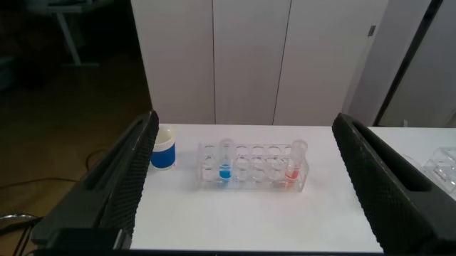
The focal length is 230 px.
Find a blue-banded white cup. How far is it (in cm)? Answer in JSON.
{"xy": [164, 155], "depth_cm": 52.9}
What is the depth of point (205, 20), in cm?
118.7
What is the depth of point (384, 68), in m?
1.196
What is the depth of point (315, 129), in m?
0.690
